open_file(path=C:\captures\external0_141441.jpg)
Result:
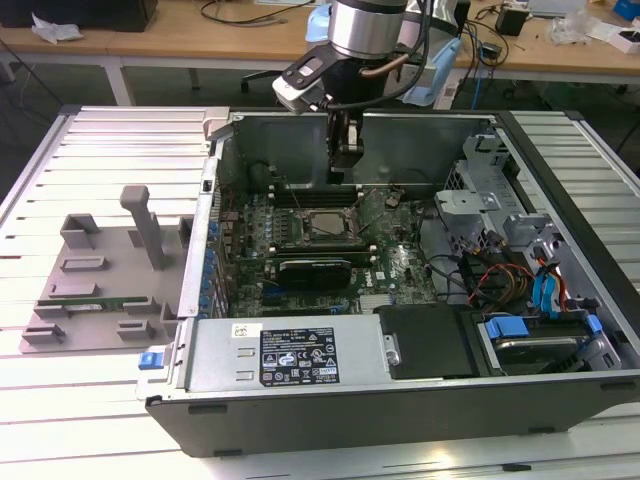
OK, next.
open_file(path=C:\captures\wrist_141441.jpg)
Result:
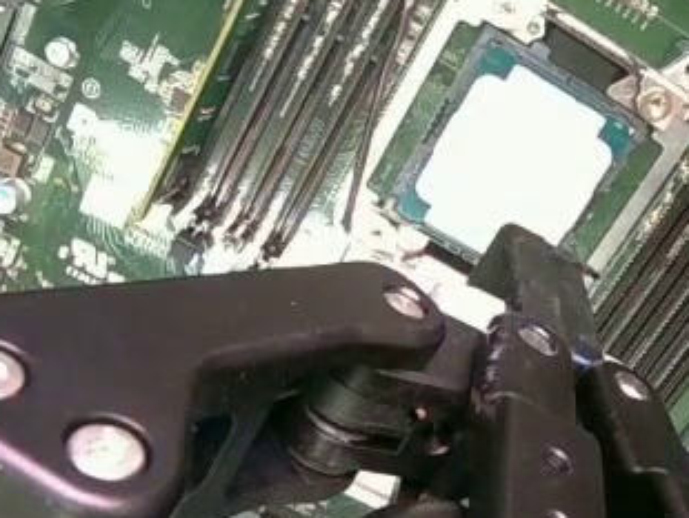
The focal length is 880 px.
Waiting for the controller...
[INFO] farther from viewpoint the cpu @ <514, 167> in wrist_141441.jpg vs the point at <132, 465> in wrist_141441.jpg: the cpu @ <514, 167> in wrist_141441.jpg
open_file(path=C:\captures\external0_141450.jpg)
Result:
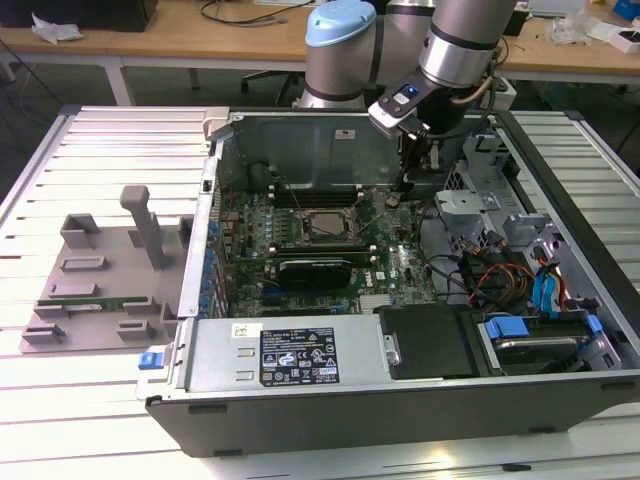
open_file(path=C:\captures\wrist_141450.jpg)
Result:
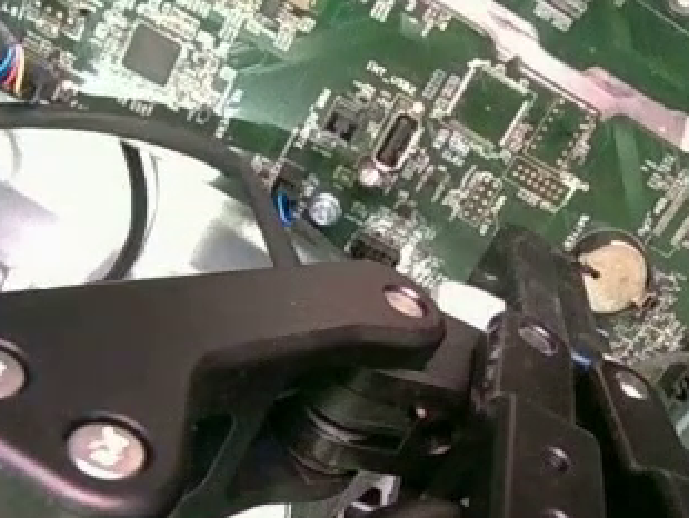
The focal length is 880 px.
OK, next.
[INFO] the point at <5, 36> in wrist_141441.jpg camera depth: 26 cm
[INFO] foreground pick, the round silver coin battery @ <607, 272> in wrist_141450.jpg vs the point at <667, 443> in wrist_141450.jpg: the point at <667, 443> in wrist_141450.jpg
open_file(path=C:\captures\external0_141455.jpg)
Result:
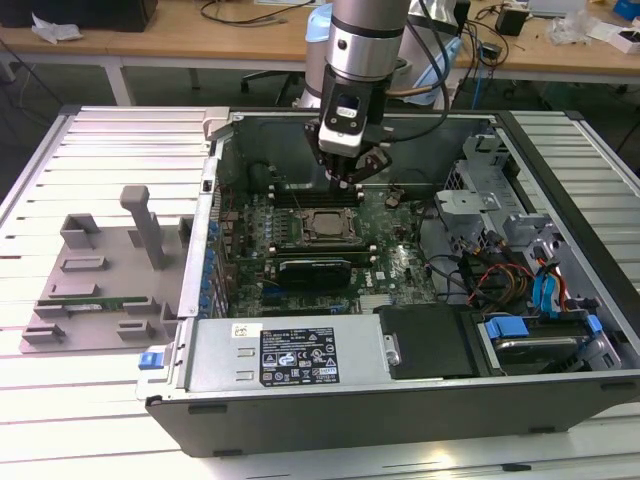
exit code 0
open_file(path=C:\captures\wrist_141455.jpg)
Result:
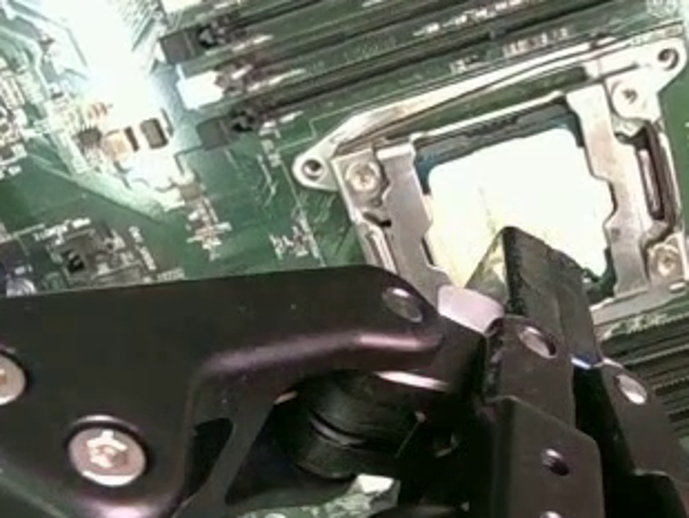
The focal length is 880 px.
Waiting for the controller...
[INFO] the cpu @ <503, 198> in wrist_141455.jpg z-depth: 23 cm
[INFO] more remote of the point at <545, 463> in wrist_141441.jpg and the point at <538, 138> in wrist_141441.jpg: the point at <538, 138> in wrist_141441.jpg
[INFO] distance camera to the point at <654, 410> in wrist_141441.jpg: 12 cm
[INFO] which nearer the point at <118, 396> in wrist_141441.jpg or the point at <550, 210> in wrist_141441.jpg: the point at <118, 396> in wrist_141441.jpg
